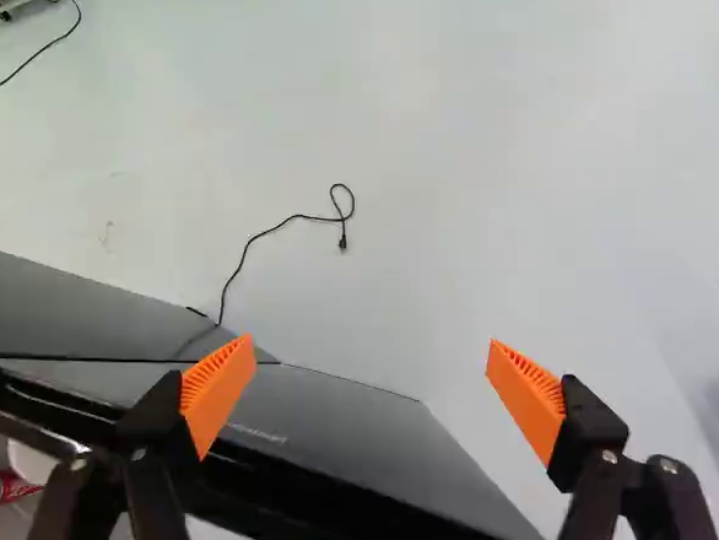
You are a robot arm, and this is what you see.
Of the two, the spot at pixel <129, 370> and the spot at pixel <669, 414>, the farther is the spot at pixel <669, 414>.
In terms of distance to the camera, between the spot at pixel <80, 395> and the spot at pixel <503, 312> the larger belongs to the spot at pixel <503, 312>.
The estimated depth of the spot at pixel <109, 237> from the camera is 122.2 centimeters.
